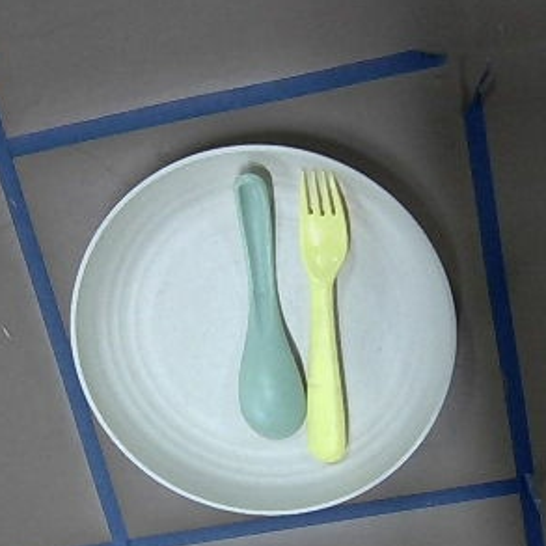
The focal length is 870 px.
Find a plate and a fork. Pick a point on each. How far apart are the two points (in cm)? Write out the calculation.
Plate: at (161, 302), depth ≈ 47.3 cm
Fork: at (321, 205), depth ≈ 44.2 cm
Difference across the image ≈ 9.9 cm
Depth difference = 47.3 - 44.2 = 3.1 cm
Total distance = √(difference across the image² + depth difference²) = √(9.9² + 3.1²) = 10.4 cm
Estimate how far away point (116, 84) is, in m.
0.437
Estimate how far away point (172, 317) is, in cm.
47.7
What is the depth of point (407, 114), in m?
0.436
